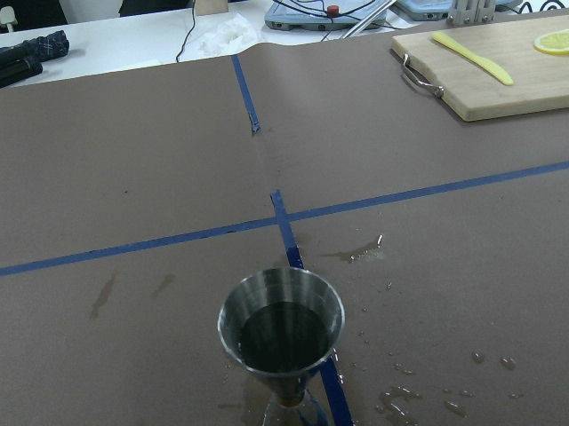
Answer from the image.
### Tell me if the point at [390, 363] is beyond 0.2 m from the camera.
Yep

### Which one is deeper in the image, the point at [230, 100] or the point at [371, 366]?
The point at [230, 100]

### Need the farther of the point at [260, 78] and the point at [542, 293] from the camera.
The point at [260, 78]

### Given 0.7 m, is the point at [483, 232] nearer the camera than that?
Yep

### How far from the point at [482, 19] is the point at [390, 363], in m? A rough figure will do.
0.63 m

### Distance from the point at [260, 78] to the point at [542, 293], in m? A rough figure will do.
0.44 m

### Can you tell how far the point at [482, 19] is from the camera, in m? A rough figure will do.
0.67 m

